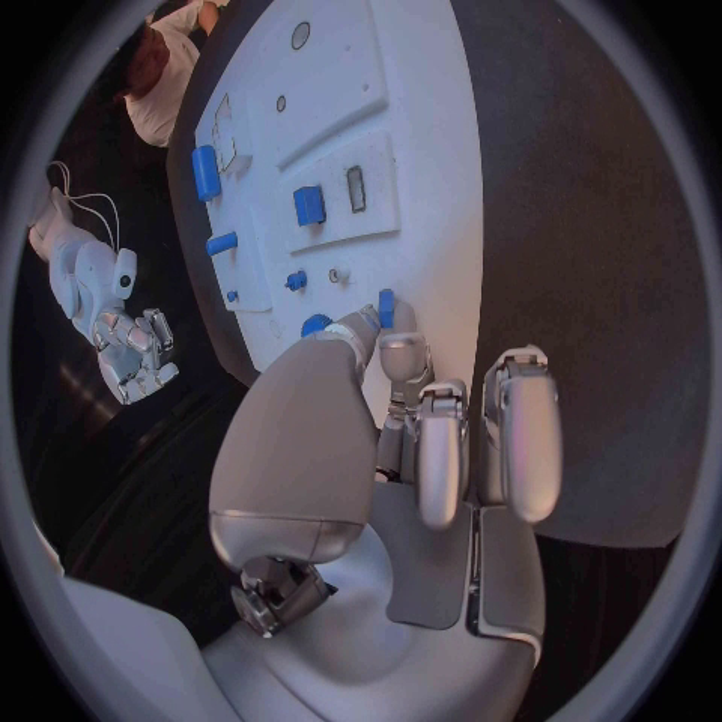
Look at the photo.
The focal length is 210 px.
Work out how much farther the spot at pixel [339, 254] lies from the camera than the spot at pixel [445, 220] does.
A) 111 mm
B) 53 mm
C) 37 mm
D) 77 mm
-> B
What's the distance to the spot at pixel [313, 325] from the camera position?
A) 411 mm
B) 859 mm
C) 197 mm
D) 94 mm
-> C
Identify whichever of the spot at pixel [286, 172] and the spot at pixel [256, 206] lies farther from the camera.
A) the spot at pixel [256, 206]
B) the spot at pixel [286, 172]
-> A
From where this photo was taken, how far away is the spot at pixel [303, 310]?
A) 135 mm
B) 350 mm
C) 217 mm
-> C
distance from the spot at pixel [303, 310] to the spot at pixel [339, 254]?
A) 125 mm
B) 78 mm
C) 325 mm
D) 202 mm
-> B
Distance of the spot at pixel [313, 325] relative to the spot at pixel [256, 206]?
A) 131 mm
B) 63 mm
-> A
